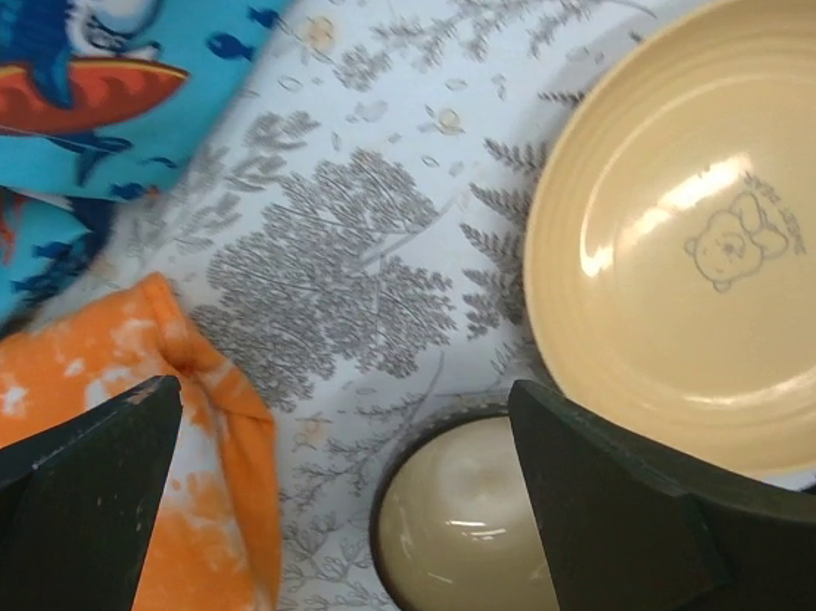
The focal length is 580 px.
Imagine someone sliding the dark brown bowl at x=463, y=552 over to the tan-yellow plate at x=685, y=228. Right or left, in the image?
right
Which is it in the photo: is the dark brown bowl at x=463, y=552 up or down from the tan-yellow plate at x=685, y=228?
down
